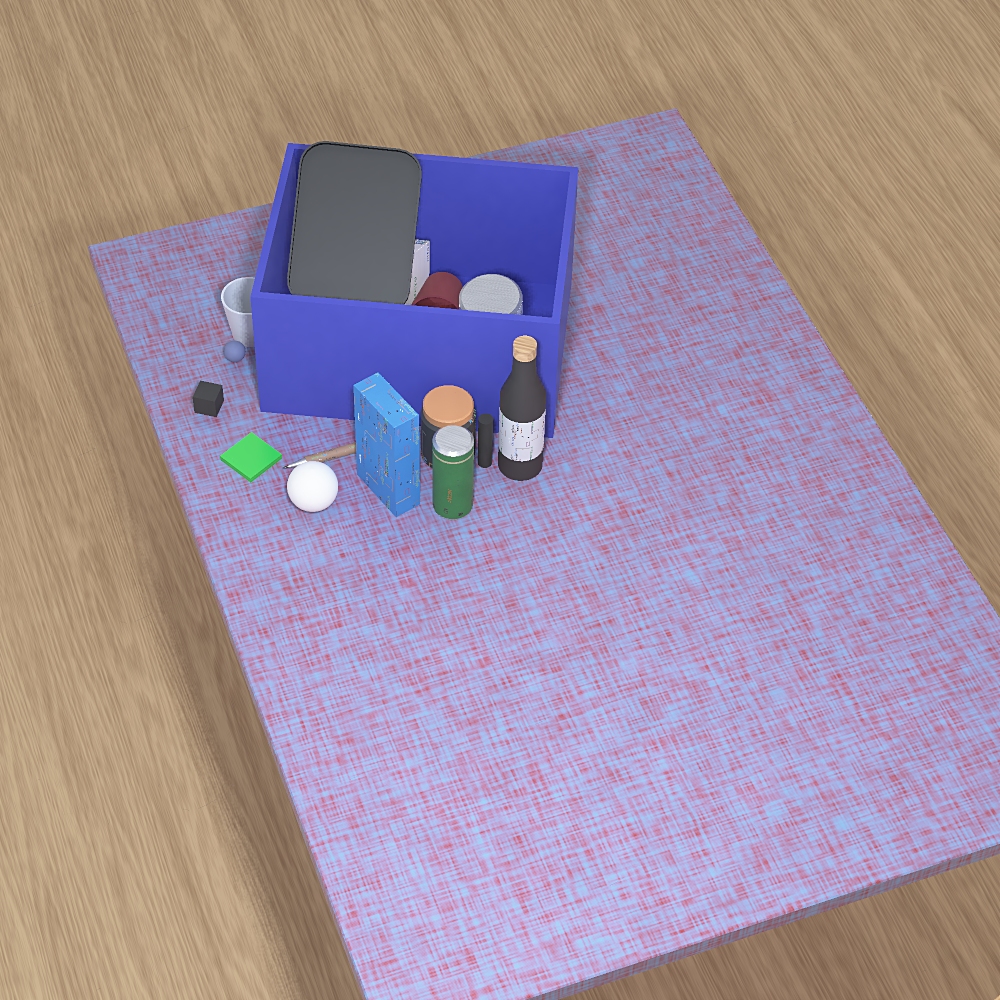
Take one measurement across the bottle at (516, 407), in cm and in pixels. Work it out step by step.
Physical span ≈ 5.9 cm
Edge pixels: (499, 407), (545, 409)
Apparent span = √((545 − 499)² + (409 − 407)²) = 46 px
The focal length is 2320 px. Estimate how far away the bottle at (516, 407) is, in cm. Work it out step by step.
Depth = focal length × physical span / apparent span = 2320 × 5.9 / 46 = 297.6 cm
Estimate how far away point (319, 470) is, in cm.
300.0
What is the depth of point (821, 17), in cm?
470.4
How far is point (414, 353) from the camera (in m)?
3.03
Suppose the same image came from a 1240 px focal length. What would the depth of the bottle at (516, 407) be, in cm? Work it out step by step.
Depth = focal length × physical span / apparent span = 1240 × 5.9 / 46 = 159.0 cm
